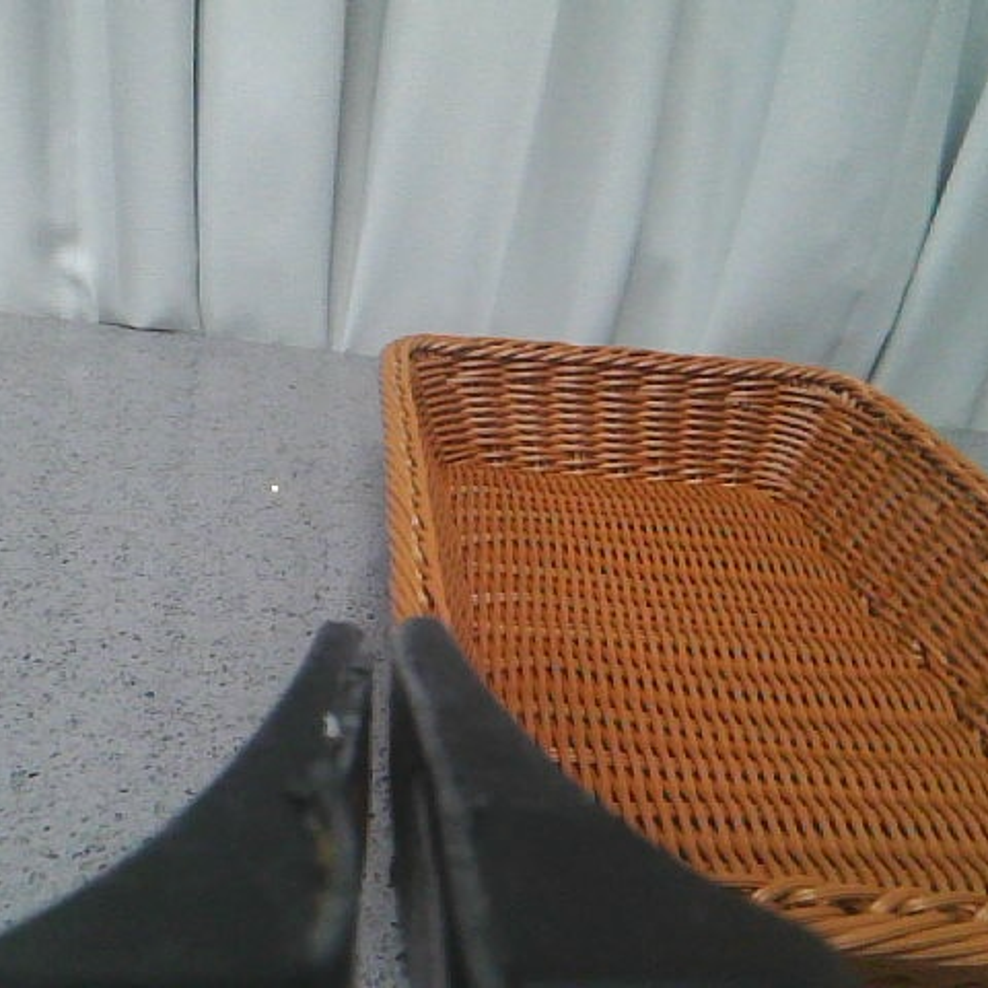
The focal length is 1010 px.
Operator: Is the brown wicker basket near (688, 641) on the left or right of the gripper as seen in the photo?
A) right B) left
Robot: A)
Operator: Along the direction of approach, how far does the brown wicker basket near (688, 641) lie ahead of the tips?
A) 7 in B) 13 in C) 18 in D) 9 in
Robot: D)
